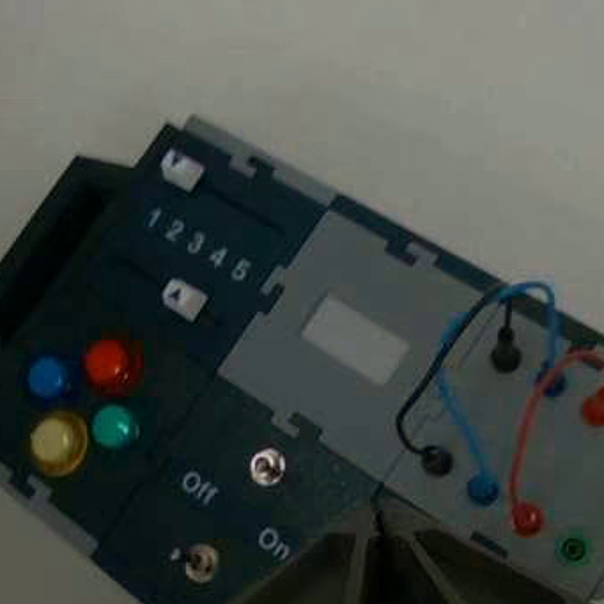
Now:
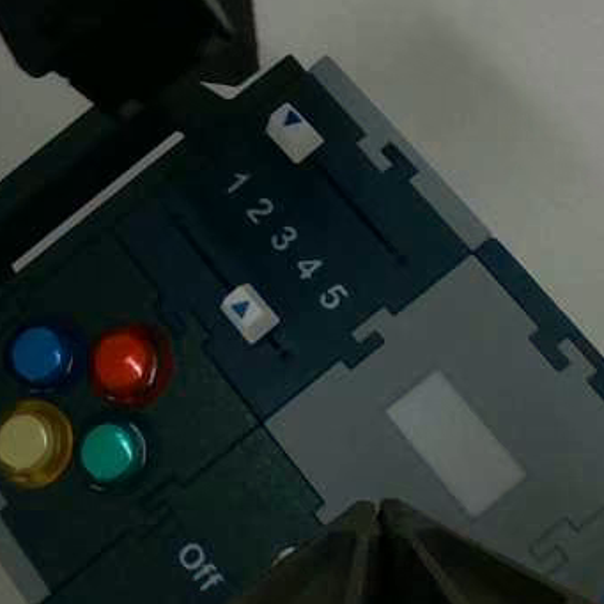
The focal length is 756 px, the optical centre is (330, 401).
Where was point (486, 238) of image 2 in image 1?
[334, 195]
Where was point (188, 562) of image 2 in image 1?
[190, 487]
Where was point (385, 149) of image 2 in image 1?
[249, 161]
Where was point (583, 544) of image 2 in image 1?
[463, 375]
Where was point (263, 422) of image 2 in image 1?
[215, 371]
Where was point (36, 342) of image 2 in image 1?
[43, 371]
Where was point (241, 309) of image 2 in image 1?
[176, 295]
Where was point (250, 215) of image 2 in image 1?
[169, 236]
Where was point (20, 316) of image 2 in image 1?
[28, 357]
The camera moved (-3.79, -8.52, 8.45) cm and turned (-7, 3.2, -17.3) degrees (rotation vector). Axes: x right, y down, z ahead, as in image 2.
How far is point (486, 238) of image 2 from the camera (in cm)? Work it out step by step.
Same point in image 1: (334, 195)
Lens distortion: small
With the camera's turn undone = (334, 195) rotated by (7, -3.2, 17.3) degrees = (369, 98)
Shift in y = 98 - 238 = -140 px
Pixels from centre = 98 - 401 = -303 px
Depth = (focal length * move down - pixels from centre * move ahead) / shift = (756 * (-8.52) - (-303) * 8.45) / (-140) = (-6441.12 - (-2560.35)) / (-140) = -3880.77 / (-140) = 27.7 cm
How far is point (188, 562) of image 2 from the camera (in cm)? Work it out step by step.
Same point in image 1: (190, 487)
Lens distortion: small
With the camera's turn undone = (190, 487) rotated by (7, -3.2, 17.3) degrees = (141, 344)
Shift in y = 344 - 562 = -218 px
Pixels from centre = 344 - 401 = -57 px
Depth = (focal length * move down - pixels from centre * move ahead) / shift = (756 * (-8.52) - (-57) * 8.45) / (-218) = (-6441.12 - (-481.65)) / (-218) = -5959.47 / (-218) = 27.3 cm
